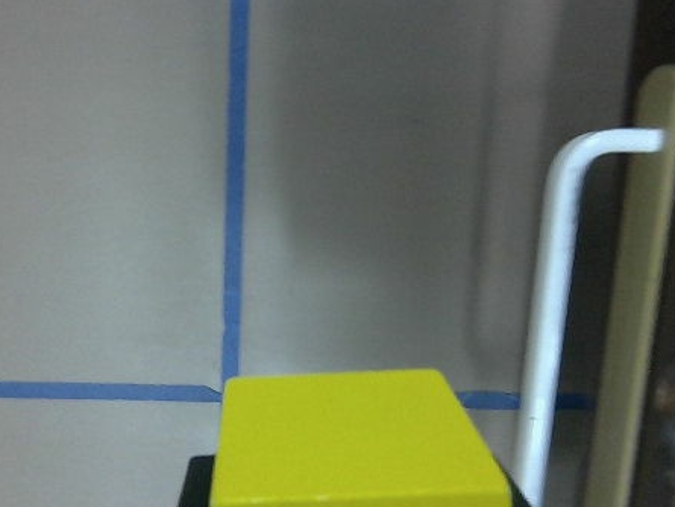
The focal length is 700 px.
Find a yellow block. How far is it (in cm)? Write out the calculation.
Position in the image: (363, 492)
Opposite edges: (213, 486), (507, 486)
Size in pixels = 507 - 213 = 294 px
Physical size: about 5.0 cm
Distance from the camera = focal length * physical size / size in pixels = 700 * 5.0 / 294 = 11.9 cm
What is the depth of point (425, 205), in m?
0.387
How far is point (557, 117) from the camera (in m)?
0.381
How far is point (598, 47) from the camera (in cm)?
37.6
